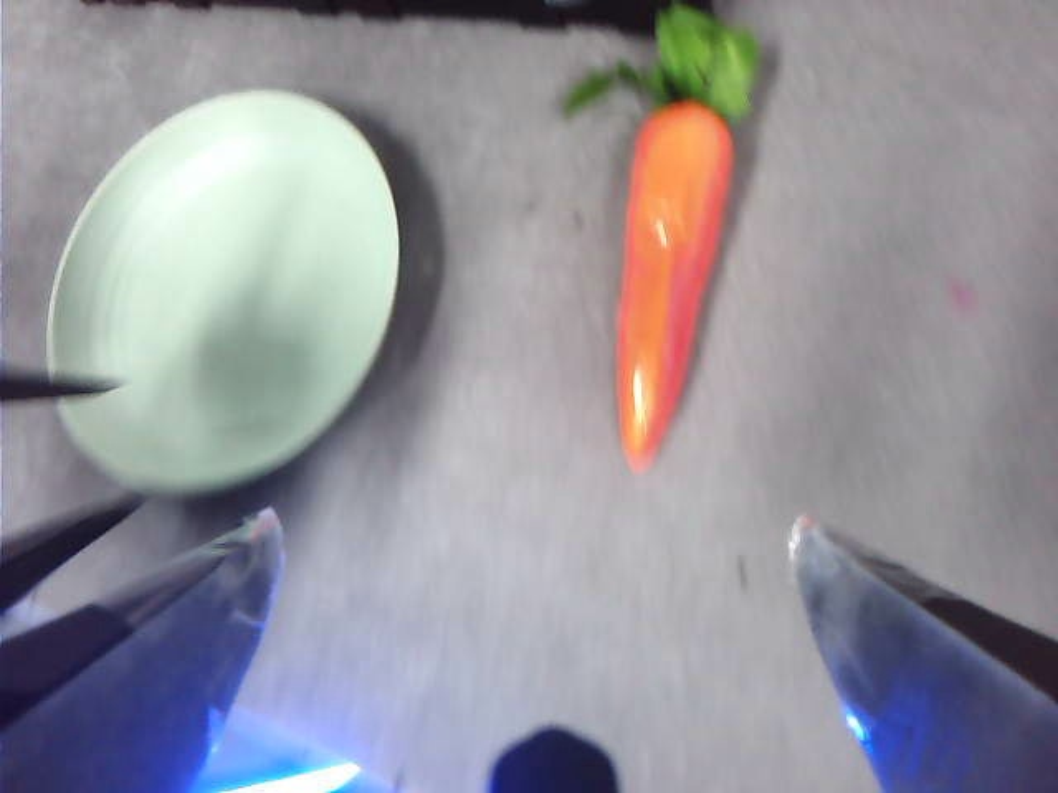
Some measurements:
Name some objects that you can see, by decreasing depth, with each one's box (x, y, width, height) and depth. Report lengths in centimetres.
light green plate: [48, 91, 350, 401]; 38.7 cm
orange carrot: [567, 5, 190, 466]; 29.1 cm

